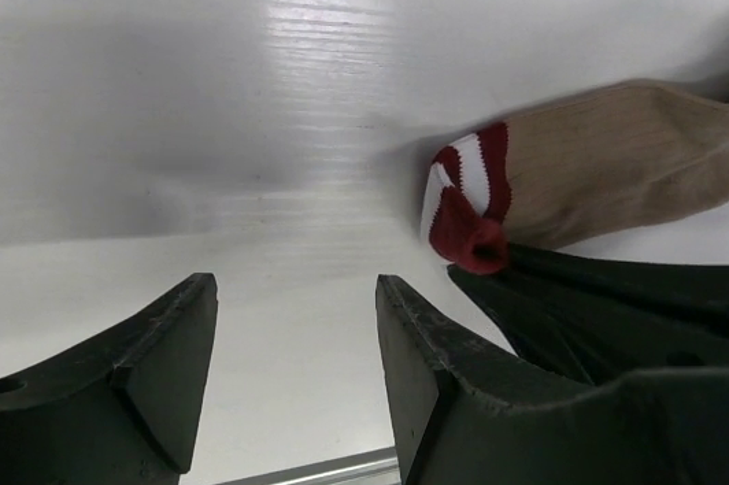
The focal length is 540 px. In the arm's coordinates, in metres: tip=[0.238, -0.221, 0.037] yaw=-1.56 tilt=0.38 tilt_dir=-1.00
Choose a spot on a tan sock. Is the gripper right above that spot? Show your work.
Tan sock: pixel (628, 155)
Where the gripper would land: (270, 225)
Gap right in the image ≈ 0.129 m
Gap up in the image ≈ 0.006 m
Image right, in the arm's axes = (cos(yaw), sin(yaw)) = (cos(-1.56), sin(-1.56)) = (0.011, -1.000)
Image up, in the arm's axes = (-sin(yaw), cos(yaw)) = (1.000, 0.011)
Move = gap right × image right + gap up × image up = 0.129 × (0.011, -1.000) + 0.006 × (1.000, 0.011) = (0.007, -0.129) m
Goal = tip + move = (0.238, -0.221) + (0.007, -0.129) = (0.245, -0.350) m
Length of the move = √(0.007² + (-0.129)²) = 0.129 m
Lined up (within 0.02 m)? 0.129 ≥ 0.02, so no
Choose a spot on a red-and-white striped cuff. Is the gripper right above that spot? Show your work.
Red-and-white striped cuff: pixel (466, 204)
Where the gripper would land: (270, 225)
Gap right in the image ≈ 0.058 m
Gap up in the image ≈ 0.007 m
Image right, in the arm's axes = (cos(yaw), sin(yaw)) = (cos(-1.56), sin(-1.56)) = (0.011, -1.000)
Image up, in the arm's axes = (-sin(yaw), cos(yaw)) = (1.000, 0.011)
Move = gap right × image right + gap up × image up = 0.058 × (0.011, -1.000) + 0.007 × (1.000, 0.011) = (0.008, -0.058) m
Goal = tip + move = (0.238, -0.221) + (0.008, -0.058) = (0.246, -0.279) m
Length of the move = √(0.008² + (-0.058)²) = 0.059 m
Lined up (within 0.02 m)? 0.059 ≥ 0.02, so no
